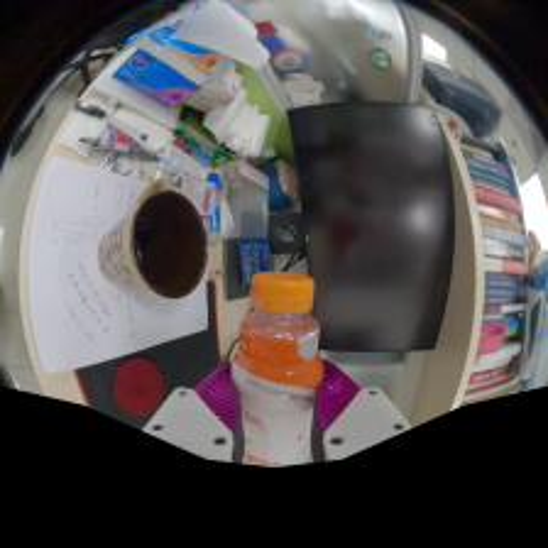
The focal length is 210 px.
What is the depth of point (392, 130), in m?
0.290
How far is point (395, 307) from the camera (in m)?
0.403
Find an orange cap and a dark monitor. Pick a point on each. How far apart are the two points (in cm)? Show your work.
Orange cap: at (282, 294), depth ≈ 10.0 cm
Dark monitor: at (375, 216), depth ≈ 36.5 cm
Gap in the image plane ≈ 22.1 cm
Depth gap = 36.5 − 10.0 = 26.5 cm
Distance = √(gap in the image plane² + depth gap²) = √(22.1² + 26.5²) = 34.5 cm
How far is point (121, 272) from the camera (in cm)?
13.8
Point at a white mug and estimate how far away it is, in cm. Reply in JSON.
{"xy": [162, 245], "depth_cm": 20.9}
